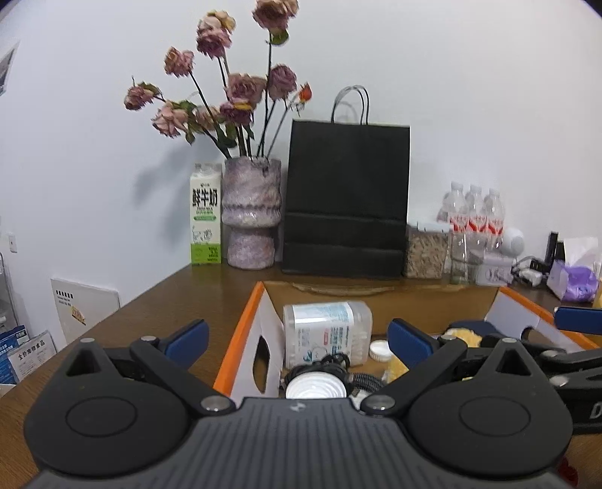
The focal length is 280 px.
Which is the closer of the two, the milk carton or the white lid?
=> Going with the white lid.
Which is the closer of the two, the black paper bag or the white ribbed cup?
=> Going with the white ribbed cup.
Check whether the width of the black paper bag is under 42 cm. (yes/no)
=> yes
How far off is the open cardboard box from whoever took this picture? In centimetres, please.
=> I'd estimate 18.0 cm.
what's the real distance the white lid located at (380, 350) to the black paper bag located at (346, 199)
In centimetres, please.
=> Close to 35.1 cm.
